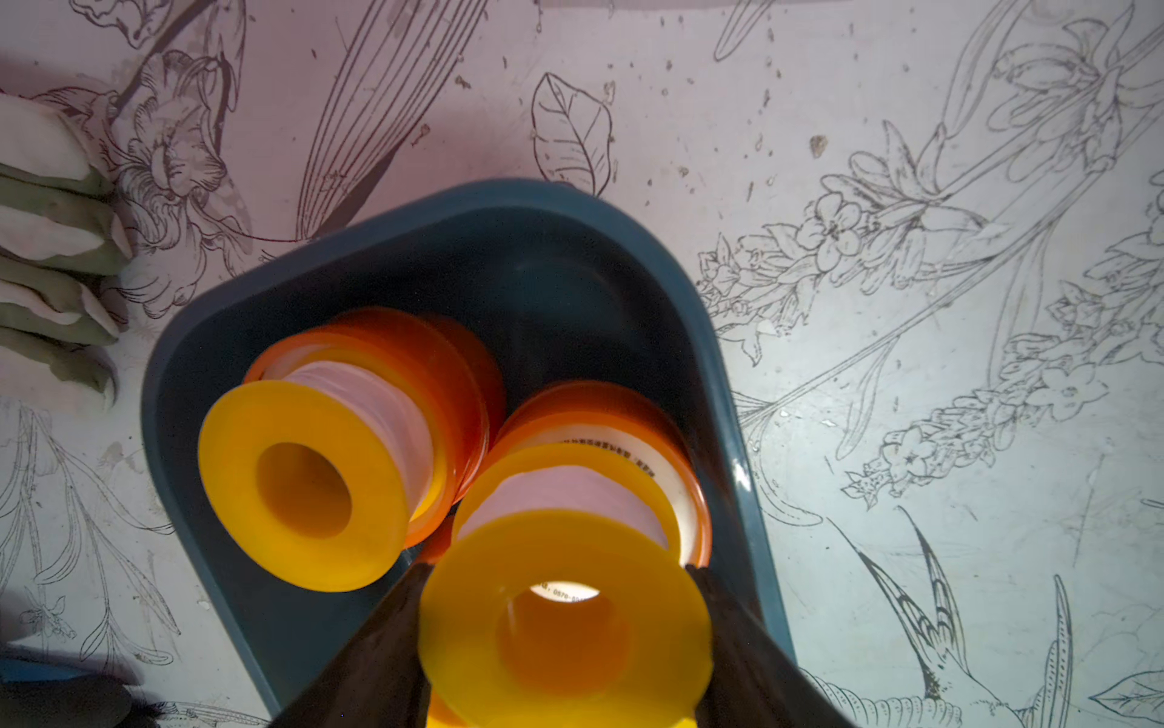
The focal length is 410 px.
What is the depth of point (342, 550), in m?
0.111
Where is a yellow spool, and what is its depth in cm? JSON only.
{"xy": [301, 478], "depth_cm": 11.4}
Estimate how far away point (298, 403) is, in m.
0.100
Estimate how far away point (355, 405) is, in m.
0.101
